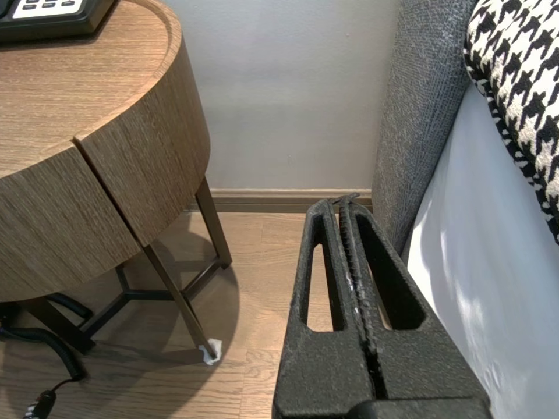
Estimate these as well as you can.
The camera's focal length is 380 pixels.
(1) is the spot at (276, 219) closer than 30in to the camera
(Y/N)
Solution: N
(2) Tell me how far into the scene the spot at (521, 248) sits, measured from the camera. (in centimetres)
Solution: 27cm
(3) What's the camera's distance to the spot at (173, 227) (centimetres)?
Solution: 103cm
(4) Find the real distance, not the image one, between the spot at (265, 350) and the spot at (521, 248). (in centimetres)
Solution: 67cm
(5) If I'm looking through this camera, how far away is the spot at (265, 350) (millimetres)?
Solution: 837mm
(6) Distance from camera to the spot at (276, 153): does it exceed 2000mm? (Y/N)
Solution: N
